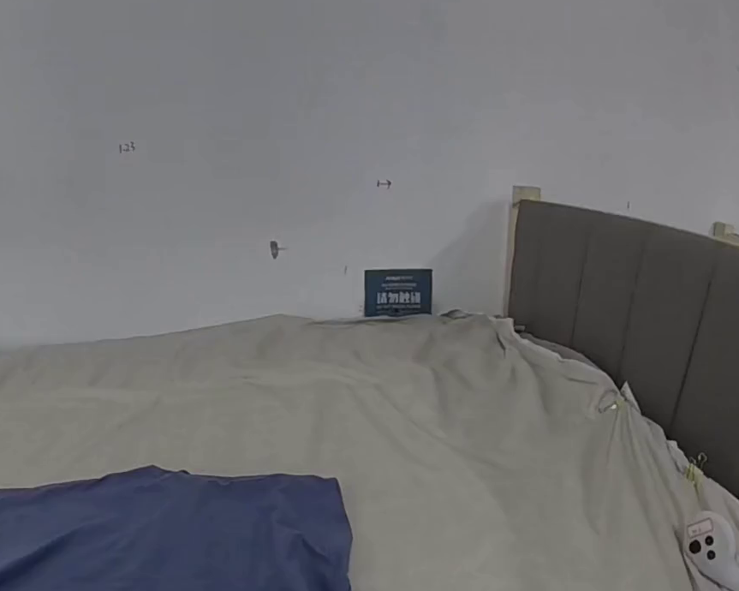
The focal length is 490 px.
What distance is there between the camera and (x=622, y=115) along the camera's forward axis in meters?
1.28

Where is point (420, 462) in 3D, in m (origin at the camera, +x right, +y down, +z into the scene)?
(0.066, 0.197, 0.565)

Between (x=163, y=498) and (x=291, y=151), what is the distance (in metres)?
0.89

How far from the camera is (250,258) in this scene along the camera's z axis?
116.9 centimetres

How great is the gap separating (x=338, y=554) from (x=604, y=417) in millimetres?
469

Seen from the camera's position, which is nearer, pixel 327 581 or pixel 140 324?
pixel 327 581

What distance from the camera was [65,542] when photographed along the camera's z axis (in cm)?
37.8

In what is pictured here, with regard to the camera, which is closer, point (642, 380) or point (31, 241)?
point (642, 380)

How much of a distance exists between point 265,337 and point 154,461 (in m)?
0.49

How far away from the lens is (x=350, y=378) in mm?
802

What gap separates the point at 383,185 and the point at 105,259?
0.71 m

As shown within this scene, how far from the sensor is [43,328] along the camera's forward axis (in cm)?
108.1

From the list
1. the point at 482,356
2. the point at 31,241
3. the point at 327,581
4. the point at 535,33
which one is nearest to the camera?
the point at 327,581

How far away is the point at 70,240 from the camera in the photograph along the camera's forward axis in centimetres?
105.9

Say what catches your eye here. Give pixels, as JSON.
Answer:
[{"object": "white controller", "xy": [724, 555]}]

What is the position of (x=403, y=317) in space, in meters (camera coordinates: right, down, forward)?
(0.083, 0.051, 1.189)

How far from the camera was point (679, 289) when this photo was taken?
624 mm

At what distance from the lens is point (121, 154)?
3.440 ft
